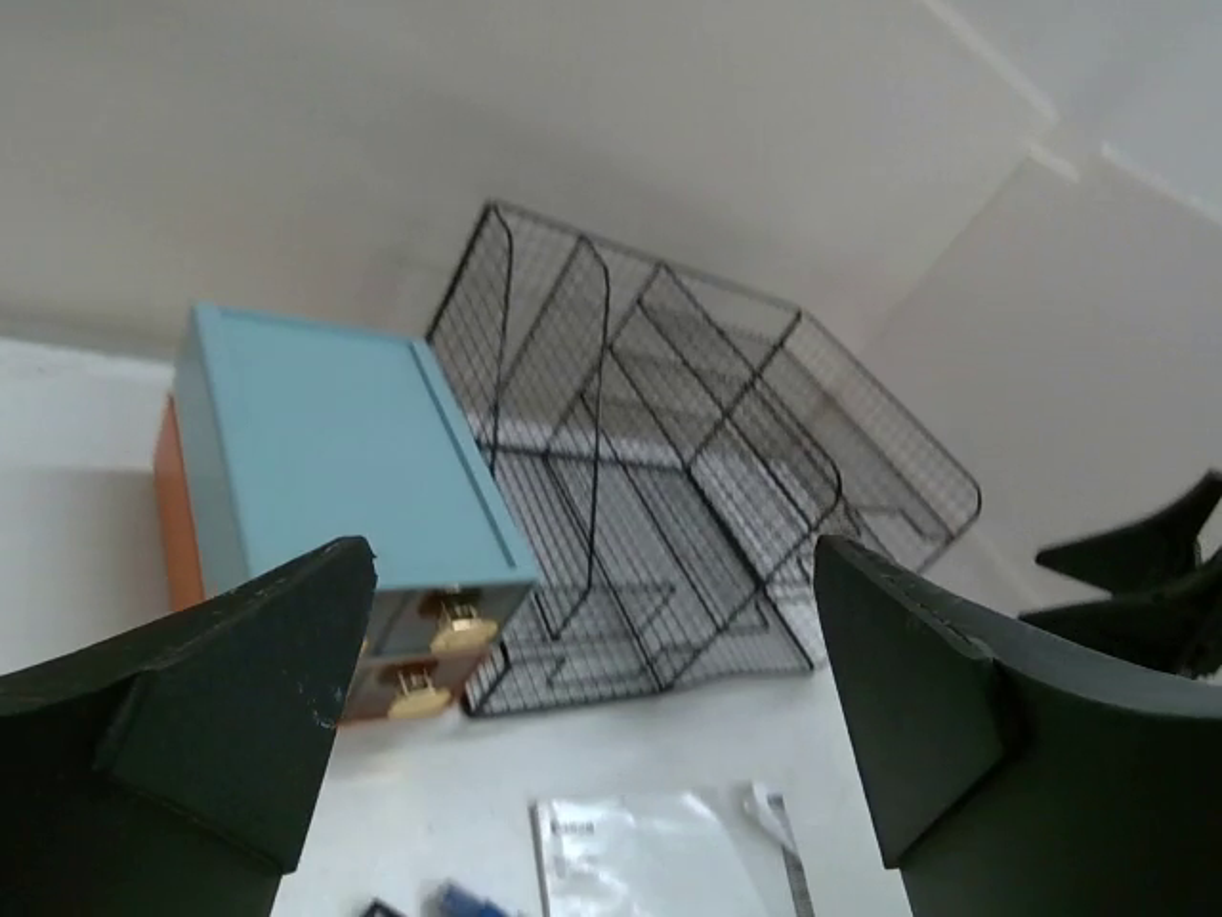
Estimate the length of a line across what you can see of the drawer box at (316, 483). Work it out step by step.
Actual size ≈ 19.9 cm
Edges: (181, 461), (509, 516)
Apparent size = √((509 - 181)² + (516 - 461)²) = 333 px
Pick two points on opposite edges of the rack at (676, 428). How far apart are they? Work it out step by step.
Actual size ≈ 42.4 cm
Edges: (689, 270), (729, 675)
Apparent size = √((729 - 689)² + (675 - 270)²) = 407 px
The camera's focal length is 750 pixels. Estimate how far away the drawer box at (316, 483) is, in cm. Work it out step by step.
Depth = focal length · actual size / apparent size = 750 · 19.9 / 333 = 44.8 cm
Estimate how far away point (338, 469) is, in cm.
42.5
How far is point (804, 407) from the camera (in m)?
1.075
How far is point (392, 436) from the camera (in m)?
0.471
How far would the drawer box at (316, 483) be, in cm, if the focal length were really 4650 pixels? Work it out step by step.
Depth = focal length · actual size / apparent size = 4650 · 19.9 / 333 = 277.9 cm
